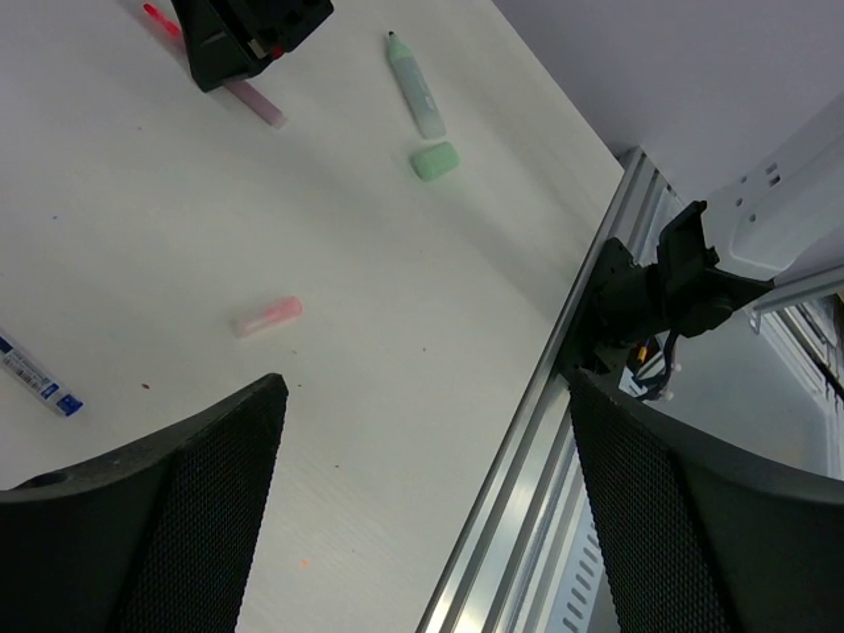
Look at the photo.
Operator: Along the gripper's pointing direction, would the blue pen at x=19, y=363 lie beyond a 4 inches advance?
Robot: no
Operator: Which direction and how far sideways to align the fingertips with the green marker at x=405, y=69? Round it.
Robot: 2 centimetres to the left or so.
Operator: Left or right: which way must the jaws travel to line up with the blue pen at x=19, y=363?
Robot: Left, that's it.
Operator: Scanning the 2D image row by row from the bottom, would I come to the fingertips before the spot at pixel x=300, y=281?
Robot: Yes.
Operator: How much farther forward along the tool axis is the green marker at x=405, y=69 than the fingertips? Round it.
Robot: About 37 centimetres, forward only.
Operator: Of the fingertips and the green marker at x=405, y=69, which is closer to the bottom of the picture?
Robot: The fingertips are closer to the bottom edge than the green marker at x=405, y=69.
